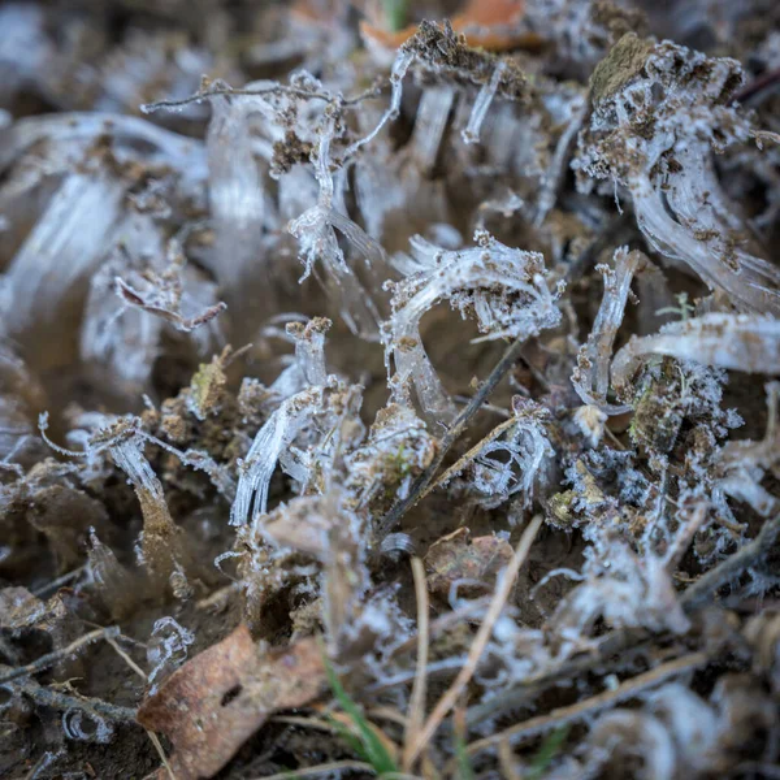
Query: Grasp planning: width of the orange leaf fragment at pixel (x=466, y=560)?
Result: 0.4 inches
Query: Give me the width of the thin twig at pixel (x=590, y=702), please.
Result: 0.1 inches
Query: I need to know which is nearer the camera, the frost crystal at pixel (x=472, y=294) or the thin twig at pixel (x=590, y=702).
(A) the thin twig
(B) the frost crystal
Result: (A)
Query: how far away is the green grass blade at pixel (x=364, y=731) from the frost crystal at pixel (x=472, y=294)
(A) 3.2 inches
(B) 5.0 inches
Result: (A)
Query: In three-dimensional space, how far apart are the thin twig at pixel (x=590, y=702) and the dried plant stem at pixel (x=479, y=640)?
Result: 0.8 inches
